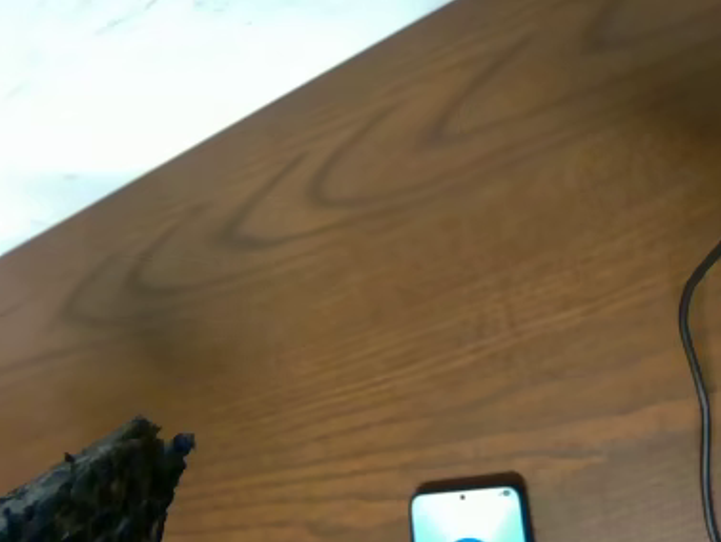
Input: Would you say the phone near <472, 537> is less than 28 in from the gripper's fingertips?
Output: yes
